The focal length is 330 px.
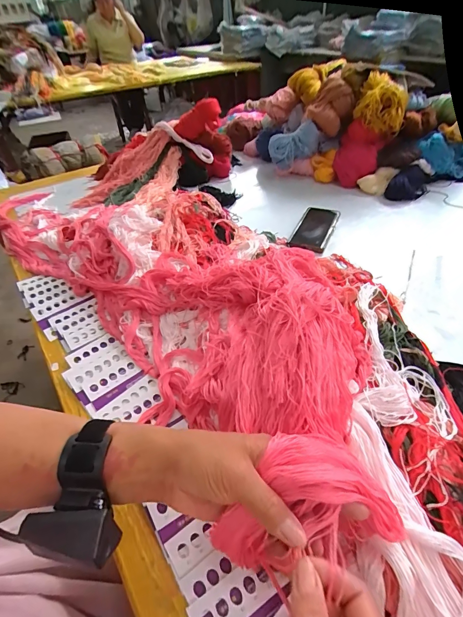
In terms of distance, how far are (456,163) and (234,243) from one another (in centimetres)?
66.3

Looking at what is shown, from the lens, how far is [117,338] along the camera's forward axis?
49.4 centimetres

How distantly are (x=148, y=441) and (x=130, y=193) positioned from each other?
0.75 meters

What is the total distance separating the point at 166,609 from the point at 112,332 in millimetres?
339

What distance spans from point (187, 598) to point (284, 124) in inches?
41.63

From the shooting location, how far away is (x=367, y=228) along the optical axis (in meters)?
0.71

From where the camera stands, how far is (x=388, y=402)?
0.34 metres

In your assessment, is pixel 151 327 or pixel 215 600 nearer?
pixel 215 600

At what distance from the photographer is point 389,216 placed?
749 millimetres

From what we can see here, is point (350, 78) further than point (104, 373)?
Yes

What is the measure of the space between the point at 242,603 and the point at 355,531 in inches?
4.35

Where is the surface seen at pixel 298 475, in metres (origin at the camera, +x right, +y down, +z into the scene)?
(0.049, 0.121, 0.239)

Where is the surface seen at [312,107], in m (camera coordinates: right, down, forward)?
(0.209, -0.516, 0.843)

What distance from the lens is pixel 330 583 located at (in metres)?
0.21

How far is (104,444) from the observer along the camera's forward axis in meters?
0.27

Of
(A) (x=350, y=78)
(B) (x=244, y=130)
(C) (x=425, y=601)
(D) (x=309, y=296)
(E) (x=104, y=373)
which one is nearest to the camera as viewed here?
(C) (x=425, y=601)

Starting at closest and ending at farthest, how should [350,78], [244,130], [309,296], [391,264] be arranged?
[309,296] → [391,264] → [350,78] → [244,130]

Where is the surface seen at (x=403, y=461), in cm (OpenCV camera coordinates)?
(16.0, 14.3, 30.6)

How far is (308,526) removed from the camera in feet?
0.78

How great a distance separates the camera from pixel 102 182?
0.94m

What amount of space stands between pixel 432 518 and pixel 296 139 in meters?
0.86

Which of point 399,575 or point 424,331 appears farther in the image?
point 424,331

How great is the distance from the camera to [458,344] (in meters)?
0.45
